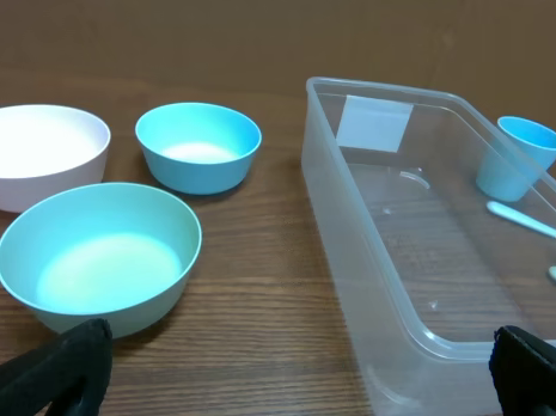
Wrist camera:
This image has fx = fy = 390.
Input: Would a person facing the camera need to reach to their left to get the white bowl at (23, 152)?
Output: No.
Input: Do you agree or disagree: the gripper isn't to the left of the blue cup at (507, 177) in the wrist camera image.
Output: Disagree.
